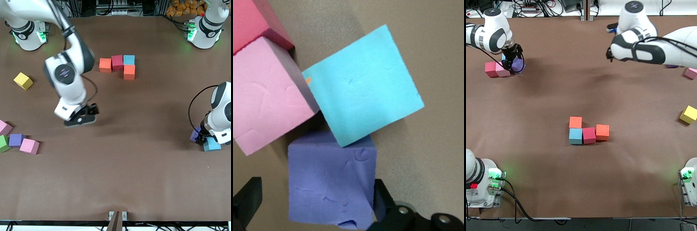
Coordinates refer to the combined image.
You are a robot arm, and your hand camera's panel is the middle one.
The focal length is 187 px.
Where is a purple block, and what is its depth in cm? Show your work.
Position in the image: (332, 185)
Opposite edges: (288, 180), (374, 179)
Span in pixels = √((374 - 288)² + (180 - 179)²) = 86 px
Physical span ≈ 6.2 cm
Distance = focal length · physical span / span in pixels = 187 · 6.2 / 86 = 13.5 cm
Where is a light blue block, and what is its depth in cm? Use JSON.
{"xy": [362, 85], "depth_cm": 12.2}
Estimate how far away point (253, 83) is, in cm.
12.7
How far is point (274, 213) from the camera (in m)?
0.21
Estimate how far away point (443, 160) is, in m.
0.18
